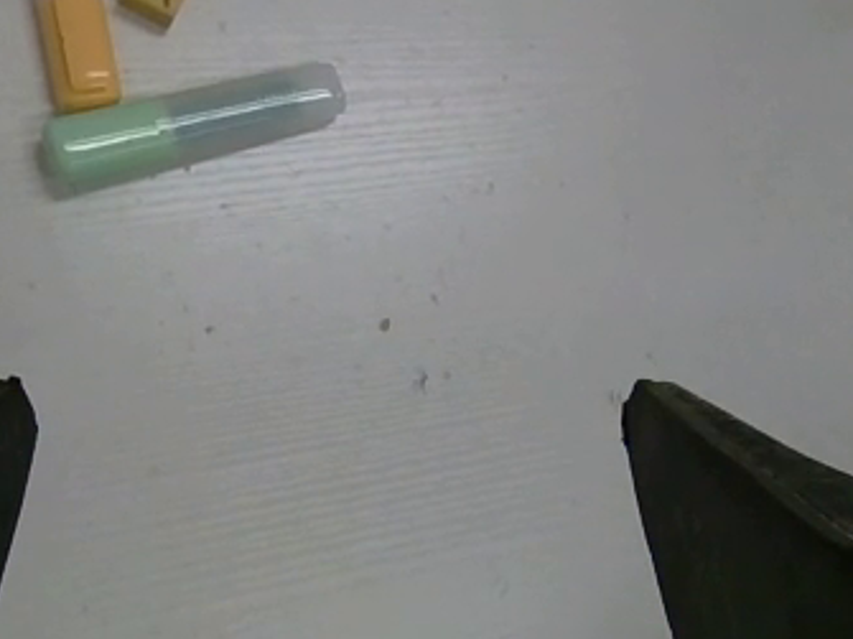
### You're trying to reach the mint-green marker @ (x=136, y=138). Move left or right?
Left, no doubt.

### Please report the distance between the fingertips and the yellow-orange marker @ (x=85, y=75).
Estimated at 25.0 cm.

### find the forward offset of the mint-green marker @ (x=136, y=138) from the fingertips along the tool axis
18.9 cm from the fingertips.

